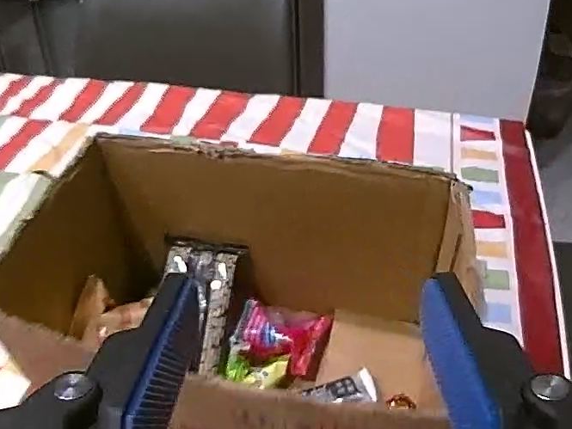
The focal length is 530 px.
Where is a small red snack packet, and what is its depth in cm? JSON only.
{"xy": [266, 331], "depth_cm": 33.9}
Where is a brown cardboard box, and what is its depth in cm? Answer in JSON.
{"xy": [347, 238], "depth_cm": 33.0}
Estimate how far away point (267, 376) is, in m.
0.324
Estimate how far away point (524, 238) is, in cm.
45.2
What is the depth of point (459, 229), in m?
0.270
